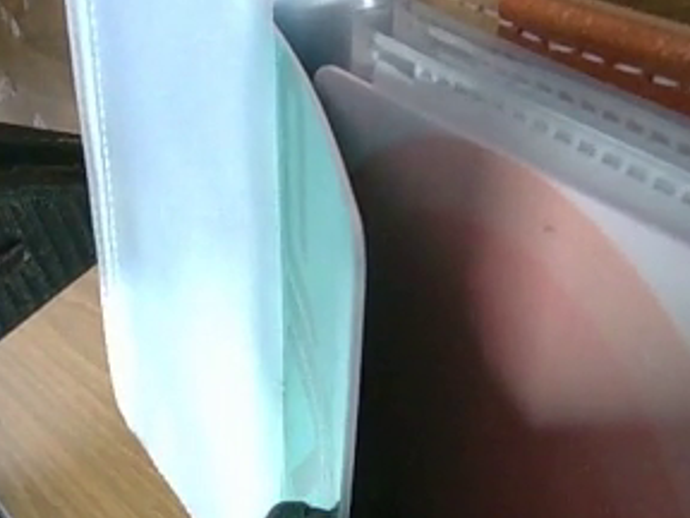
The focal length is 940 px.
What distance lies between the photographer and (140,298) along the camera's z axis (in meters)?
0.151

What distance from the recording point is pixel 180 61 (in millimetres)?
116

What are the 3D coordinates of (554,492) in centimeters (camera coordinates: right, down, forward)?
(1.6, 1.8, 7.3)

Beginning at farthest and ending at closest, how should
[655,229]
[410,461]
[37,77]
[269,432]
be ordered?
[37,77], [269,432], [410,461], [655,229]

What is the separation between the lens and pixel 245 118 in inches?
4.15

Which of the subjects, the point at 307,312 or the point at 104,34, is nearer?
the point at 307,312

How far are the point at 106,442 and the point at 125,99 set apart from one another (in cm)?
12.7

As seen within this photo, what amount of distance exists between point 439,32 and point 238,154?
4.2cm

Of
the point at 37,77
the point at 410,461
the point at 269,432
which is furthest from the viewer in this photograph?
the point at 37,77

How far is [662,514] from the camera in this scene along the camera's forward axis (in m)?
0.063

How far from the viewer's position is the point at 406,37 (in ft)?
0.252

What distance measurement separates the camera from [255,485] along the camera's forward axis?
131mm

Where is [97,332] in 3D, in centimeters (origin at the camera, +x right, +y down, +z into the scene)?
(-5.7, 1.7, 21.7)

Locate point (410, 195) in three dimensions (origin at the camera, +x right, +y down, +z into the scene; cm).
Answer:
(0.5, -0.5, 7.8)

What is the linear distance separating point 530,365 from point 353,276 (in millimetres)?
19

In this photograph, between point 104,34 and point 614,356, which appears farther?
point 104,34

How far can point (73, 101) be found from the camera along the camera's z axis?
19.0 cm

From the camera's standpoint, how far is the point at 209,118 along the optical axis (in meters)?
0.114

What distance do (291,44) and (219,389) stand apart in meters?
0.059

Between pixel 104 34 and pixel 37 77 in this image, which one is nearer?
pixel 104 34

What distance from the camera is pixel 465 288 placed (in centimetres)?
7.5

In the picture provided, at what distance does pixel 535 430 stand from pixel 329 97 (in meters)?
0.035
